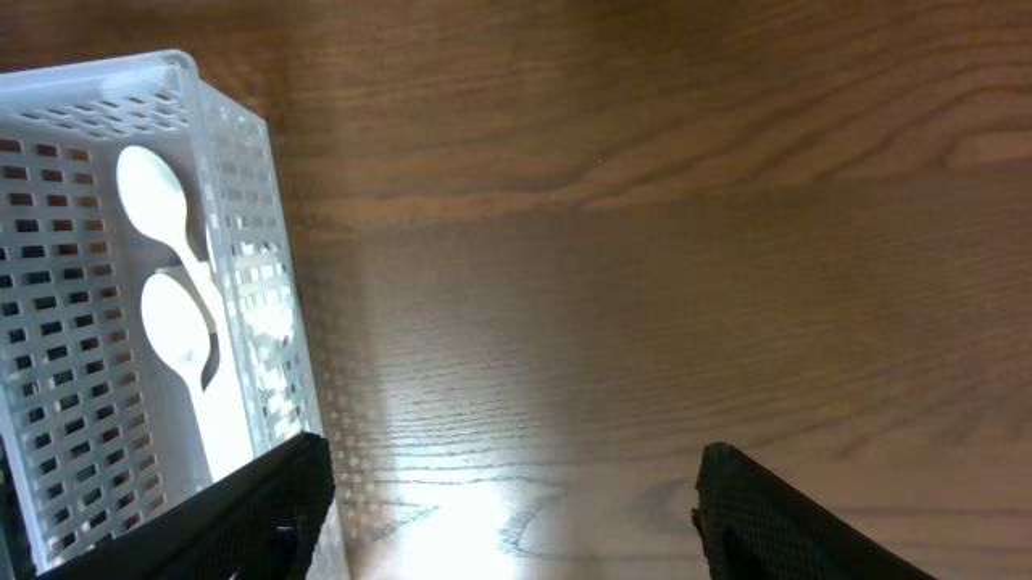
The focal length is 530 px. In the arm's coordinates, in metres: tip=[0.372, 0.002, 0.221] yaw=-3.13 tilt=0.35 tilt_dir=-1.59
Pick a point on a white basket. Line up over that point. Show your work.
White basket: pixel (99, 426)
Where the gripper would land: (508, 313)
Offset right in the picture ≈ -0.230 m
Offset up in the picture ≈ -0.059 m
Picture right, in the arm's axes = (cos(yaw), sin(yaw)) = (cos(-3.13), sin(-3.13)) = (-1.000, -0.012)
Picture up, in the arm's axes = (-sin(yaw), cos(yaw)) = (0.012, -1.000)
Move = offset right × picture right + offset up × picture up = -0.230 × (-1.000, -0.012) + (-0.059) × (0.012, -1.000) = (0.229, 0.062) m
Goal = tip + move = (0.372, 0.002) + (0.229, 0.062) = (0.601, 0.064) m
Length of the move = √(0.229² + 0.062²) = 0.237 m
Lined up to begin with (within 0.02 m)? 0.237 ≥ 0.02, so no
